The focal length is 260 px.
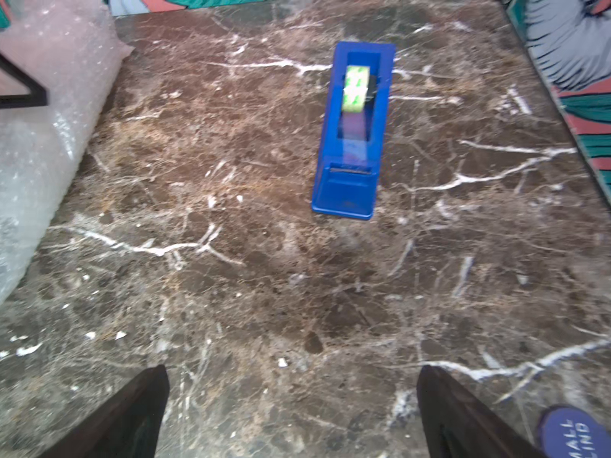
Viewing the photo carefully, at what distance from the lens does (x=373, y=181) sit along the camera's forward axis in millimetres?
228

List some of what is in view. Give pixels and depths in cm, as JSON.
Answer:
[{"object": "blue tape holder", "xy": [353, 131], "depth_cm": 23.5}]

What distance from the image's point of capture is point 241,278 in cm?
23.9

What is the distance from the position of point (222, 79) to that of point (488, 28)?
0.375 metres

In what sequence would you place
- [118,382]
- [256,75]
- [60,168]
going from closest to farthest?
[118,382] < [60,168] < [256,75]

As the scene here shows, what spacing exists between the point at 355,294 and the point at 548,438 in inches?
6.40

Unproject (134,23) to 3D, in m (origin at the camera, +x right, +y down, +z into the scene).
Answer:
(-0.271, -0.303, 0.394)

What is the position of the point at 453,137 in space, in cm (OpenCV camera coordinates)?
(16.6, -9.6, 30.4)

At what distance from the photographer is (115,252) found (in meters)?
0.247

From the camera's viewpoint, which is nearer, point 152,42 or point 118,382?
point 118,382

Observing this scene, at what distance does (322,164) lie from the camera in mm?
233

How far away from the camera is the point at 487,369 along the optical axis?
212 millimetres

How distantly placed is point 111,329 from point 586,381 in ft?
1.293

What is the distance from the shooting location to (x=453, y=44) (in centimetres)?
36.7

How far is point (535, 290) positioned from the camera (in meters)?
0.238

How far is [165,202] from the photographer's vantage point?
270mm

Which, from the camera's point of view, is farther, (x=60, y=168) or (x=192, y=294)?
(x=60, y=168)

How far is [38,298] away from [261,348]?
22.3 centimetres
